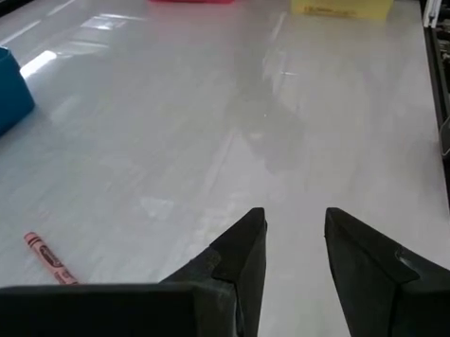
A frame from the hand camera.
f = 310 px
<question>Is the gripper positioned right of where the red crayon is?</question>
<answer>Yes</answer>
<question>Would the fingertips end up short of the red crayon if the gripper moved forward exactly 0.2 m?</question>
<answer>No</answer>
